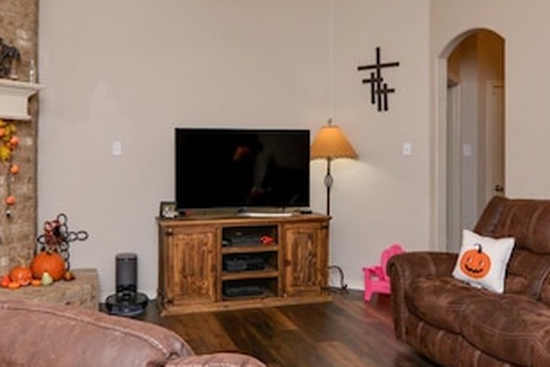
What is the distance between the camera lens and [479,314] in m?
2.92

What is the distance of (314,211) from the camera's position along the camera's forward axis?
563 cm

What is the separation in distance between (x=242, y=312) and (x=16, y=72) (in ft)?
8.43

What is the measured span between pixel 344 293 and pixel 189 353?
4486 millimetres

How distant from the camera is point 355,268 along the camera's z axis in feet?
18.2

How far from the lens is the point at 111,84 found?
509 centimetres

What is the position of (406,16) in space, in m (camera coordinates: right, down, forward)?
(1.20, -1.50, 5.37)

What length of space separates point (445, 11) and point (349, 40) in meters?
0.96

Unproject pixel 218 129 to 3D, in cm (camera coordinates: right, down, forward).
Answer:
(-51, -48, 526)

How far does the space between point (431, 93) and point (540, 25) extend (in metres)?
1.31

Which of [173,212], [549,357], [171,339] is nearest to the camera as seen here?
[171,339]

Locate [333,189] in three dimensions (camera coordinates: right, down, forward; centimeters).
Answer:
(57, 7, 565)

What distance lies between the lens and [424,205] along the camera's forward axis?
5.24m

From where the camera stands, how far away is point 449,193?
20.2 ft

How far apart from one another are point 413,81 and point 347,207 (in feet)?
4.29

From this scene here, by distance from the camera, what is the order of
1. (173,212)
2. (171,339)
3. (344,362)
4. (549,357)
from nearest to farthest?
(171,339), (549,357), (344,362), (173,212)

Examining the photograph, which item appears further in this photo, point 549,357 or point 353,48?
point 353,48

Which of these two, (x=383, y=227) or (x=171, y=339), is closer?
(x=171, y=339)

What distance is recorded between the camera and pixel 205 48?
17.7ft

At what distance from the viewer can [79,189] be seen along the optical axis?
499cm

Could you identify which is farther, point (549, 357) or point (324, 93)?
point (324, 93)

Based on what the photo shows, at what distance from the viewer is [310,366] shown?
3.47 metres

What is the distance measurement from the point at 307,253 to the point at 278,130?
1126 millimetres
